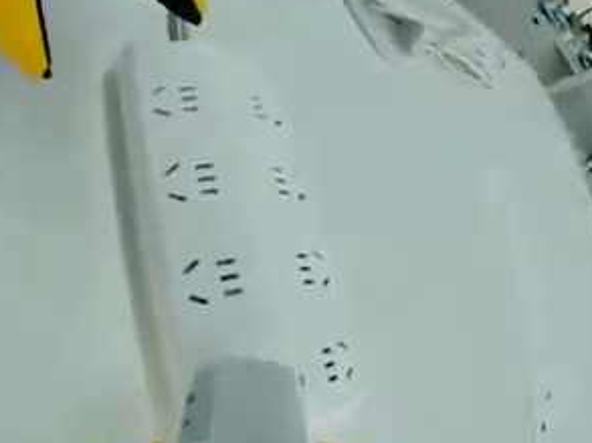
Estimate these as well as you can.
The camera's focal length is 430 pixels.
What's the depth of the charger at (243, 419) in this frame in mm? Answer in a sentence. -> The camera is separated from the charger at (243, 419) by 114 mm.
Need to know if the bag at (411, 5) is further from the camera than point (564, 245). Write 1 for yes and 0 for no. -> 0
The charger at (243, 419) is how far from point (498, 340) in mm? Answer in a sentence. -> A string stretched from point (498, 340) to the charger at (243, 419) would measure 302 mm.
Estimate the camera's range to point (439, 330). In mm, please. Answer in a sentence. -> Measured from the camera, point (439, 330) is 293 mm away.
